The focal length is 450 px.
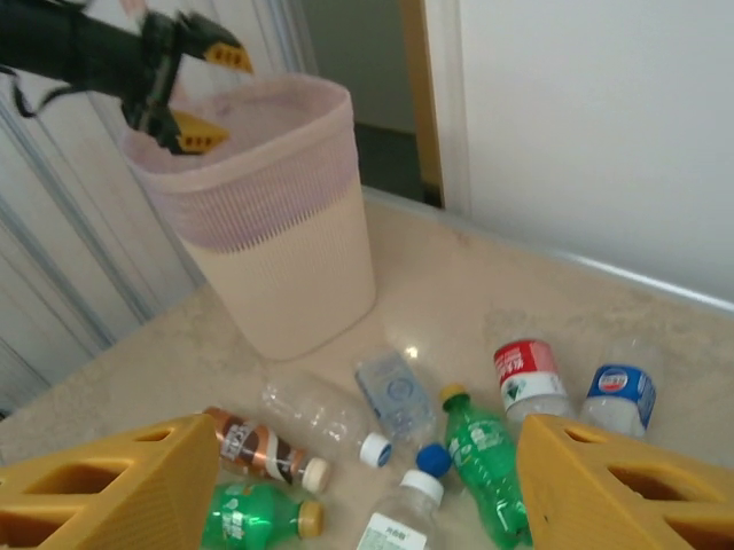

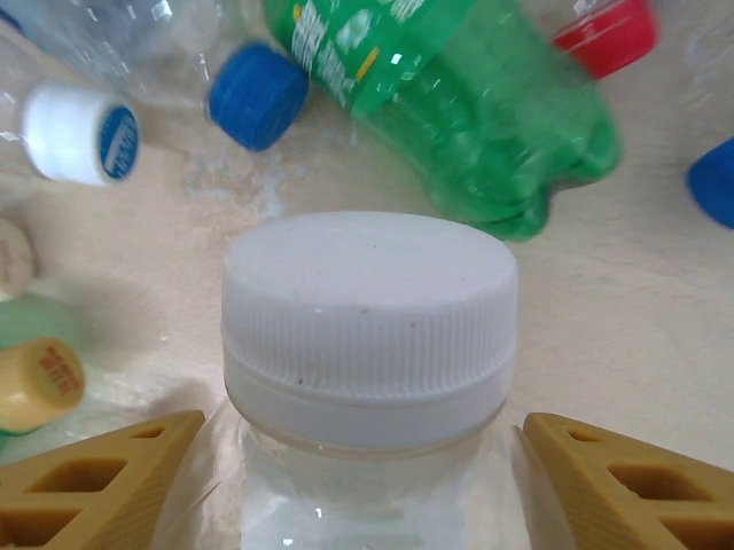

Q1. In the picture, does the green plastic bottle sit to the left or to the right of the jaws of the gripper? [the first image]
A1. Right

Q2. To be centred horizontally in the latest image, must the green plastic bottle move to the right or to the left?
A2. Left

